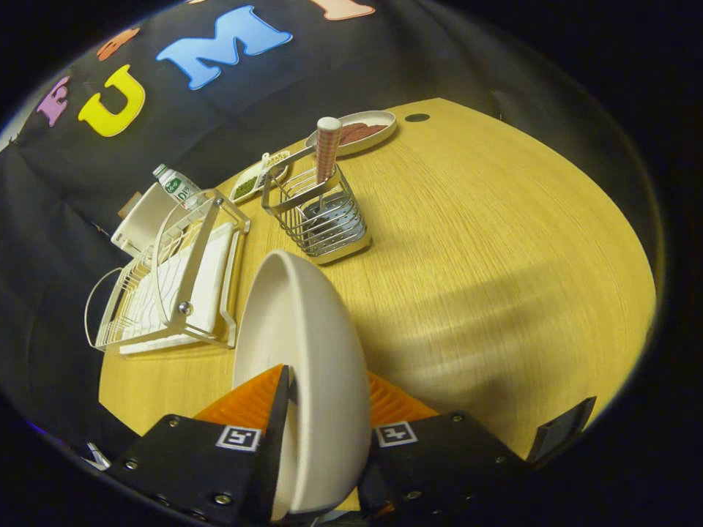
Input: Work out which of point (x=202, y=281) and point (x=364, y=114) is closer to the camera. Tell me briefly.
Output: The closer one is point (x=202, y=281).
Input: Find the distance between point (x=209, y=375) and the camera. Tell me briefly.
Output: Somewhere near 0.217m.
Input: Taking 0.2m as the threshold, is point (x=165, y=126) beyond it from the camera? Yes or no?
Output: Yes
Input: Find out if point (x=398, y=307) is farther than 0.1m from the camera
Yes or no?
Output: Yes
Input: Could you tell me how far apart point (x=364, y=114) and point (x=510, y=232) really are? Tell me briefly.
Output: Just about 0.452m.
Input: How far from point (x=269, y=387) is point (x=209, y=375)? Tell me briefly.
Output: It's about 0.192m.
